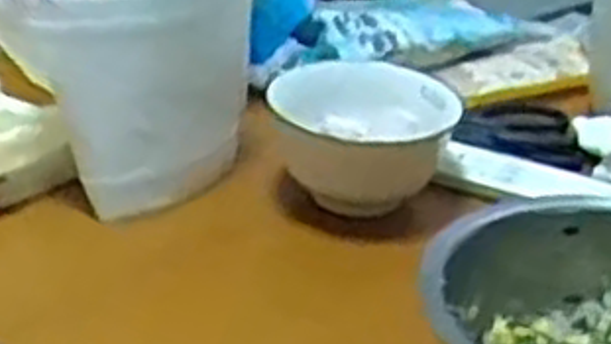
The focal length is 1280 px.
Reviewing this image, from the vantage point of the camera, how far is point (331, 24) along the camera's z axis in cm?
96.3

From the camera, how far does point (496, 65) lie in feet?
3.18

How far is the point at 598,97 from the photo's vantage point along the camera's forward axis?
92.4 centimetres

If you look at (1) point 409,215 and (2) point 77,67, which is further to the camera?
(1) point 409,215

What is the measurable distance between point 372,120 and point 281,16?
0.589 ft

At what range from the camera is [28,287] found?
0.71 metres

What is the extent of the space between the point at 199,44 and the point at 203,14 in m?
0.02

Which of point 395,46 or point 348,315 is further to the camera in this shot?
point 395,46

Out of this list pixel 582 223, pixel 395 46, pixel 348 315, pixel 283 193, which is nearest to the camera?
pixel 582 223

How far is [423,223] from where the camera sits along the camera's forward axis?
784mm

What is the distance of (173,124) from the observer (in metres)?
0.73

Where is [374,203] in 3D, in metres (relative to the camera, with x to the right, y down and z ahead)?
(0.040, 0.018, 0.747)

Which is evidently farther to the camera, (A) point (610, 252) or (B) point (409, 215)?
(B) point (409, 215)

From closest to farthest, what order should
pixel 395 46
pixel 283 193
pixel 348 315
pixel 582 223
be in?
pixel 582 223 < pixel 348 315 < pixel 283 193 < pixel 395 46

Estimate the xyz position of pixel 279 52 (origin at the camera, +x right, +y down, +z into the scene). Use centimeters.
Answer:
(-1.8, -8.7, 92.9)

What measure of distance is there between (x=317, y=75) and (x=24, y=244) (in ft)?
0.66

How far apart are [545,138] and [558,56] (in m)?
0.15

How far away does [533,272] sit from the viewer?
0.63 metres

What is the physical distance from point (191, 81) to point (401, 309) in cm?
18.2

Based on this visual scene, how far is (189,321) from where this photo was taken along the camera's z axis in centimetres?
70.4

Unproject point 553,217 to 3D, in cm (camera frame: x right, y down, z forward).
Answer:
(12.1, 2.2, 62.0)

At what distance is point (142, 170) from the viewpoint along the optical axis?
729 mm

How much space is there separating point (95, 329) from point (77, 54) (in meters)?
0.15
